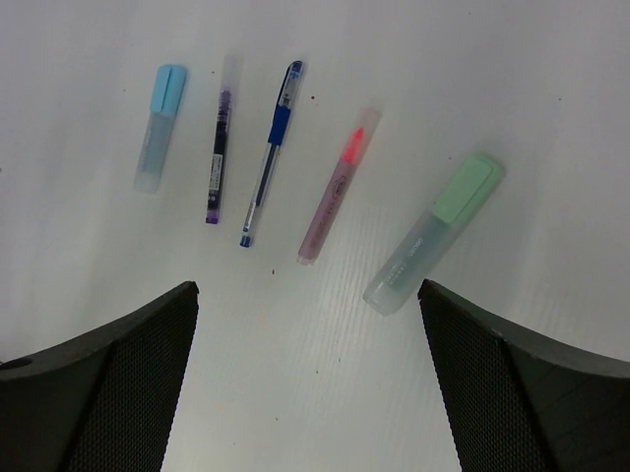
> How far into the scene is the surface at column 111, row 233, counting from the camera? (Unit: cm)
Around 38.0 centimetres.
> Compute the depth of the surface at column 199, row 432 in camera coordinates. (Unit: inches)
Around 12.9 inches.
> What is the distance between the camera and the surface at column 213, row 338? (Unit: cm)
Around 32.4 centimetres.
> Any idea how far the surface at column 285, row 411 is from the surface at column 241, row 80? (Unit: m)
Around 0.269 metres.
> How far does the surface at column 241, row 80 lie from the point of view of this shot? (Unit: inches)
Around 12.6 inches.
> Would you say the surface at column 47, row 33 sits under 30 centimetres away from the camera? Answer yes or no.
No.
